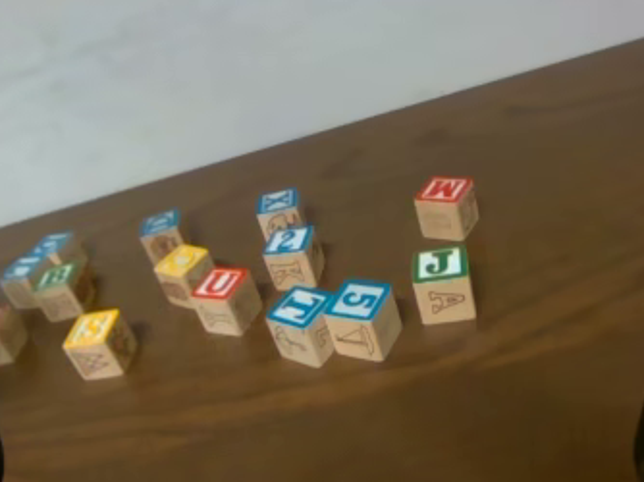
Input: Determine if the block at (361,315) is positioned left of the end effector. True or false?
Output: False.
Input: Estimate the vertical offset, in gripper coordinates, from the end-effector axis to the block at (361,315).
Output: It's 107 mm down.
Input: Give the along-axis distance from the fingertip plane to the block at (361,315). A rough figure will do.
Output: About 207 mm along the axis.
